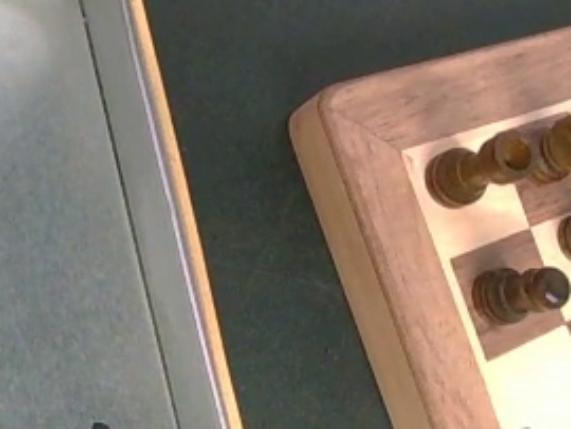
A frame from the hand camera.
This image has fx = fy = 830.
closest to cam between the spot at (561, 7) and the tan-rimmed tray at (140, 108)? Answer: The tan-rimmed tray at (140, 108) is nearer the lens.
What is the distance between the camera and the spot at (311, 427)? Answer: That's 23.2 centimeters.
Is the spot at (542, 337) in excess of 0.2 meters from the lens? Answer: Yes.
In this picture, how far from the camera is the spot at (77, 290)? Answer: The camera is 21.3 centimeters from the spot at (77, 290).
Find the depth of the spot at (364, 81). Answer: About 23.0 centimeters from the camera.
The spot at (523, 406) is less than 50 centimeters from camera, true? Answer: Yes.
